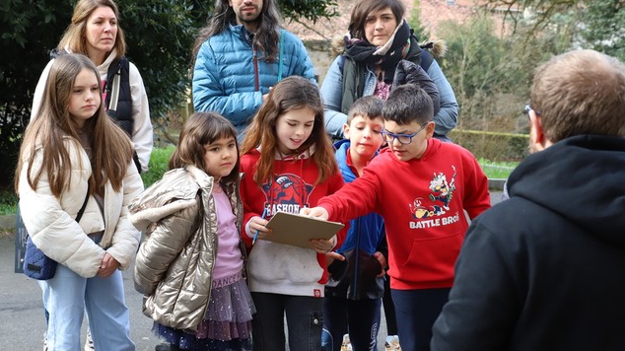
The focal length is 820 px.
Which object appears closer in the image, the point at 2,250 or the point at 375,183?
the point at 375,183

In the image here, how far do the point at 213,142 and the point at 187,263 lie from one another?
60 cm

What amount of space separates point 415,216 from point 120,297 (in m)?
1.59

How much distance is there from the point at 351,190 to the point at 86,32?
2.15 m

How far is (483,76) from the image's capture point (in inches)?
997

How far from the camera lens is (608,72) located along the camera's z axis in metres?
2.18

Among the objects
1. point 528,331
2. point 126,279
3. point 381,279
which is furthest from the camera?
point 126,279

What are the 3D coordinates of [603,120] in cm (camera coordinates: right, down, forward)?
(77, -14, 216)

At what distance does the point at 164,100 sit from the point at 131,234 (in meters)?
8.03

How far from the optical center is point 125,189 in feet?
14.1

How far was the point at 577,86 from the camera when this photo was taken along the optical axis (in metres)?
2.16

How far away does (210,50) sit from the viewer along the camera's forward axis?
5.06 meters

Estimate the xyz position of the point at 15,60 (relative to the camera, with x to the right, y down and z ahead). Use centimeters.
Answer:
(-375, -145, 1031)

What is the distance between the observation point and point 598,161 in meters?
2.11

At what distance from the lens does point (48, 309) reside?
4.20 metres

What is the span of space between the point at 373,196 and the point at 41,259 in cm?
163

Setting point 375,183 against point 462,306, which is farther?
point 375,183

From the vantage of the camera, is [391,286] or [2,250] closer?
[391,286]

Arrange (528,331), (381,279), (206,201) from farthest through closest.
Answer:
(381,279)
(206,201)
(528,331)

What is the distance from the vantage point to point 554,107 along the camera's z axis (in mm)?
2190

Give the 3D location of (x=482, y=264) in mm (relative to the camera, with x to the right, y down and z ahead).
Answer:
(441, 231, 2127)

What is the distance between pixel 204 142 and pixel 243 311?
835 millimetres

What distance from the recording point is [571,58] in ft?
7.35
